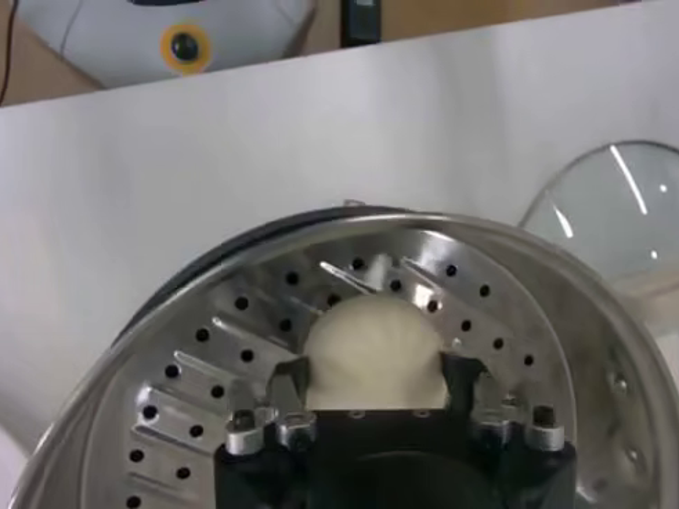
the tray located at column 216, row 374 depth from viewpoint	23.1cm
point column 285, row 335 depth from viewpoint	23.6cm
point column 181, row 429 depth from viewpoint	23.1cm
